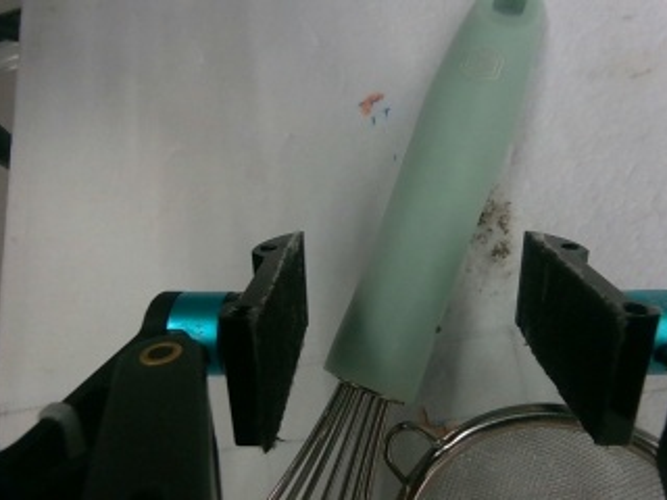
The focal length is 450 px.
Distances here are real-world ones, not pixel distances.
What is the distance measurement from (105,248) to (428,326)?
120 mm

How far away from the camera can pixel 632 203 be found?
0.376 feet

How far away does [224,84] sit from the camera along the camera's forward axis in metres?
0.166

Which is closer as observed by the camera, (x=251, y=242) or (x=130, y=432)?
(x=130, y=432)

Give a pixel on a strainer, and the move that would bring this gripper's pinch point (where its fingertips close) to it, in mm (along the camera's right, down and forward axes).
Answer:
[538,465], offset (33, 47, -4)

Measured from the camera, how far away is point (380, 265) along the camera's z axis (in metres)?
0.106

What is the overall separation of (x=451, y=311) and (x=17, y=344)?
0.149 metres

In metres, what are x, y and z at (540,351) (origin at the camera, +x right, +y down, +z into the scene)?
(0.039, 0.019, 0.081)

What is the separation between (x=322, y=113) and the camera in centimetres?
15.1

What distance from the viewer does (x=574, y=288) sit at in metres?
0.070

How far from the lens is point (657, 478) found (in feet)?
0.321

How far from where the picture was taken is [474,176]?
0.106 m

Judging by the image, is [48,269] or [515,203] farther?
[48,269]

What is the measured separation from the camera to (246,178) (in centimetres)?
15.3

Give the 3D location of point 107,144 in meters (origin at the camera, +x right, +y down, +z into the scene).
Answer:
(-0.084, -0.040, 0.176)

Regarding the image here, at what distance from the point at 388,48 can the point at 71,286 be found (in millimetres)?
136

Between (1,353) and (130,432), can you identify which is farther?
(1,353)
